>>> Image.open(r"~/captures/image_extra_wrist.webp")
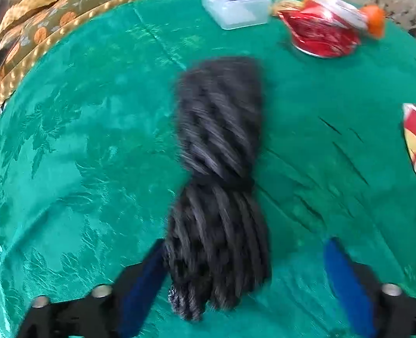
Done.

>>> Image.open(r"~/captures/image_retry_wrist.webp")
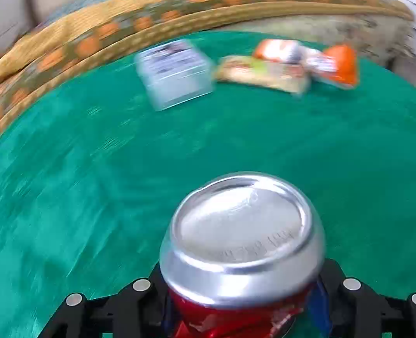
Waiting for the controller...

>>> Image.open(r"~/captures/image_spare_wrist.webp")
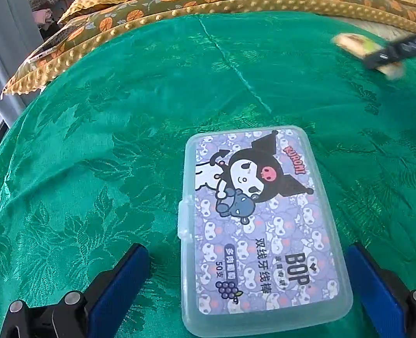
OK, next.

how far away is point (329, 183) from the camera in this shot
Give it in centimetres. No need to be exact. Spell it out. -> Twelve centimetres.
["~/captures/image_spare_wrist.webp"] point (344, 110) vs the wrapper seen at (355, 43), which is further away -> The wrapper seen at (355, 43).
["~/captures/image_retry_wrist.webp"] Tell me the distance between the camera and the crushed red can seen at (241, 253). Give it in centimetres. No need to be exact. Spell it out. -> Seven centimetres.
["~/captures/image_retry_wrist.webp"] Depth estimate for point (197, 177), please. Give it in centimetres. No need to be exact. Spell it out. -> Sixteen centimetres.
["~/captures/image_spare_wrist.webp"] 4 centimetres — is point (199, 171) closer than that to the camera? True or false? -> False.
